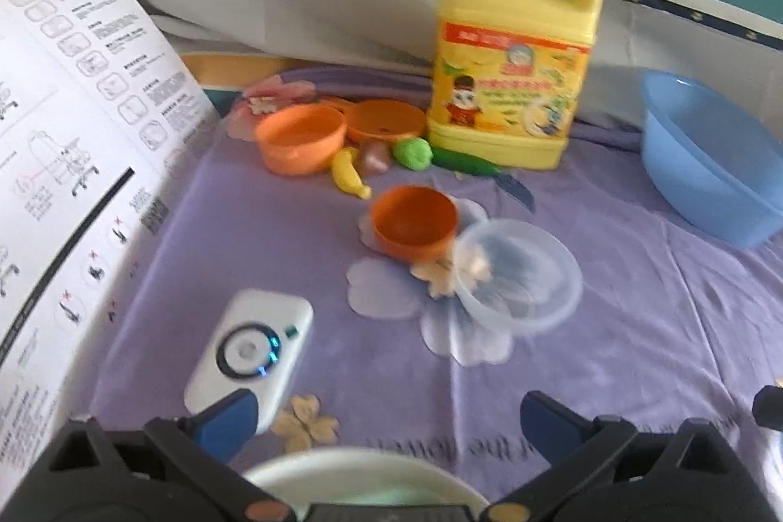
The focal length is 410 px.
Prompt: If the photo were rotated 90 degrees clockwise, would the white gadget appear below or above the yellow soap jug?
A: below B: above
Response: B

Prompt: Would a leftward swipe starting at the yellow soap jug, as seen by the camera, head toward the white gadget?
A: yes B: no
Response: A

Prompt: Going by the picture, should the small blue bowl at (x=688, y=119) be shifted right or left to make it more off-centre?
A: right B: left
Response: A

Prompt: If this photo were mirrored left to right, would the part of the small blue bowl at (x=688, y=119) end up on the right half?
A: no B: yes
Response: A

